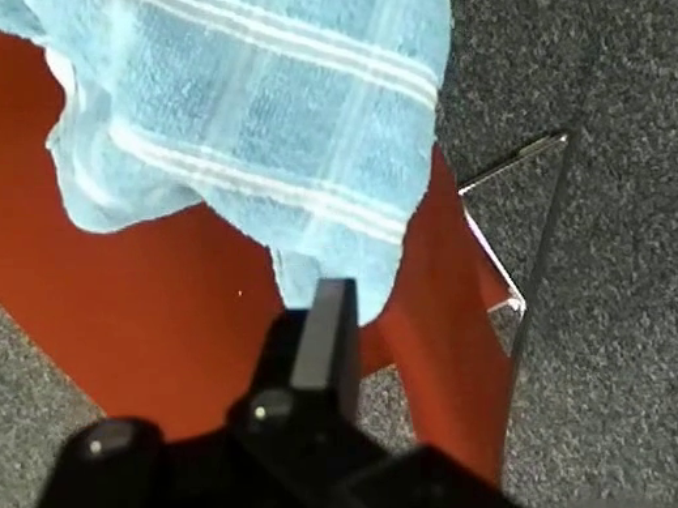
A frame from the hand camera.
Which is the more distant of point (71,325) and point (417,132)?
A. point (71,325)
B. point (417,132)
A
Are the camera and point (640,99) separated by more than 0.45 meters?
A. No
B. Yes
B
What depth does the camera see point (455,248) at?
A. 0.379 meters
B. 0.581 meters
B
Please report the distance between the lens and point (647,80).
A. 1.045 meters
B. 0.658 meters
A
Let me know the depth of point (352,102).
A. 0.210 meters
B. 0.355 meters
B
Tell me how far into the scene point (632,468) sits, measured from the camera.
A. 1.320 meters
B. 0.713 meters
A
